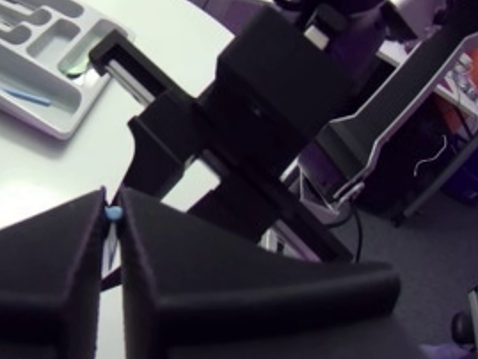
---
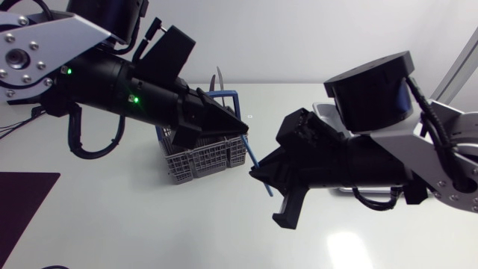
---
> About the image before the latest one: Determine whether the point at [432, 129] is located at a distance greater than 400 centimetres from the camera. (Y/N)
N.
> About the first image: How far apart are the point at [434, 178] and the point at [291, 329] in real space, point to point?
approx 206.6 centimetres
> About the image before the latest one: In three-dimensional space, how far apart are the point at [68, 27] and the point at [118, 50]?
Just about 45.8 centimetres.
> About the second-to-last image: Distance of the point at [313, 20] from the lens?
Depth: 14.0 centimetres.
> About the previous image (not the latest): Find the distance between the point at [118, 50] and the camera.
The point at [118, 50] sits about 18.1 centimetres away.
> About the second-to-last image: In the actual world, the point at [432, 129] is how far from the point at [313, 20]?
approx 170.9 centimetres
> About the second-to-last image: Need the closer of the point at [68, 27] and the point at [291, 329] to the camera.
The point at [291, 329] is nearer.
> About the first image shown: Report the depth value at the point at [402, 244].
About 201.0 centimetres from the camera.
